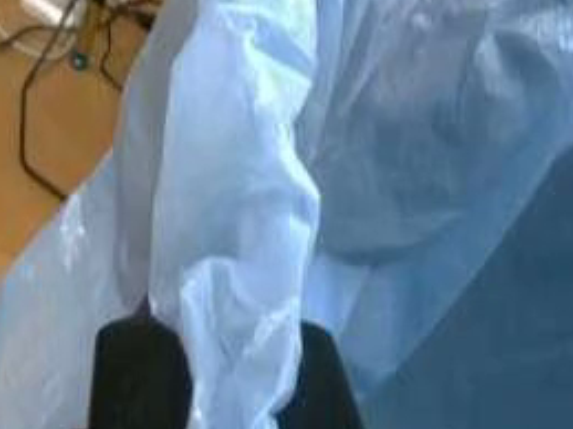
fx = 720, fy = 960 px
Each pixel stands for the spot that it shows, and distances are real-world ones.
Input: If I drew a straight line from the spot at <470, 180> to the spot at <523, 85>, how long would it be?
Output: 2.0 cm
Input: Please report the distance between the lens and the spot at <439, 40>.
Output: 15.8 cm
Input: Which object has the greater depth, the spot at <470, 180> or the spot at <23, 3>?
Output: the spot at <23, 3>
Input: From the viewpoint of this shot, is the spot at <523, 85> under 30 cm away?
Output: yes
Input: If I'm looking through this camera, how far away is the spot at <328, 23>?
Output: 11.6 cm
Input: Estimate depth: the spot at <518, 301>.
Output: 20.6 cm
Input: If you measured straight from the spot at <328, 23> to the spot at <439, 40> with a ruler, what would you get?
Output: 4.8 cm
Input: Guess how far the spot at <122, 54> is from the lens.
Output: 122.2 cm
